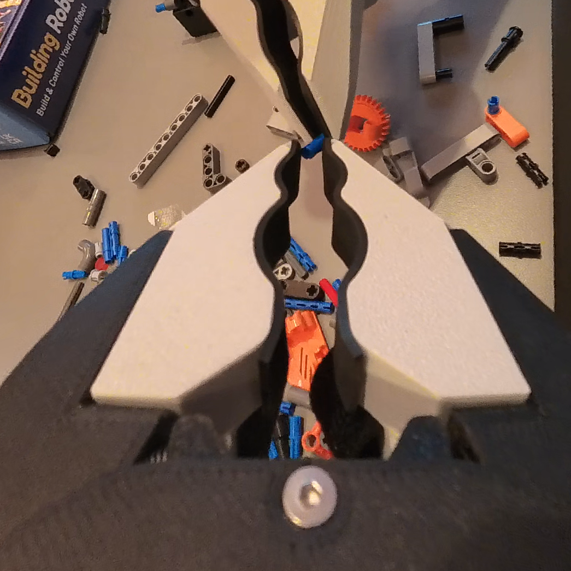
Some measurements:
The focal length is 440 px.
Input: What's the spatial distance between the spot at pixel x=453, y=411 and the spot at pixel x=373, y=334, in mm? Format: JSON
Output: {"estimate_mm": 16}
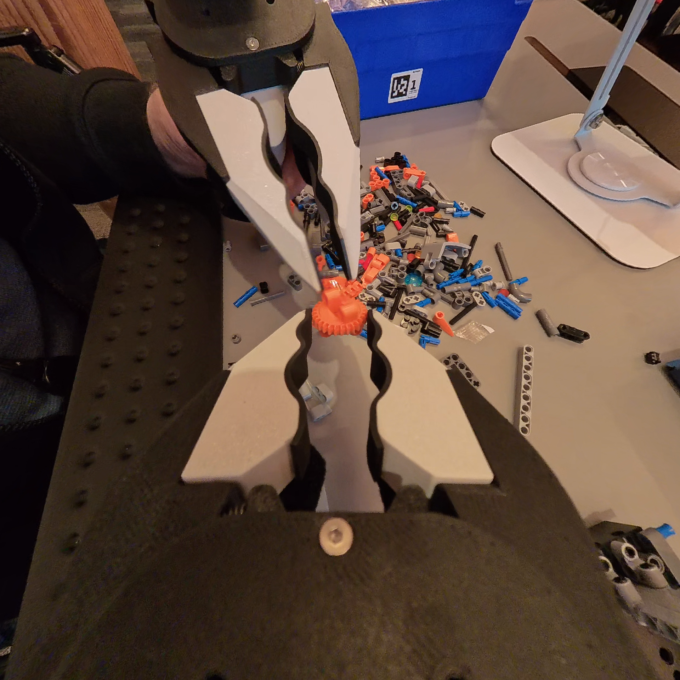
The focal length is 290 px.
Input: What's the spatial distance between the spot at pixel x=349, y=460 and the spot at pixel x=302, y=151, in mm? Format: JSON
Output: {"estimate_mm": 190}
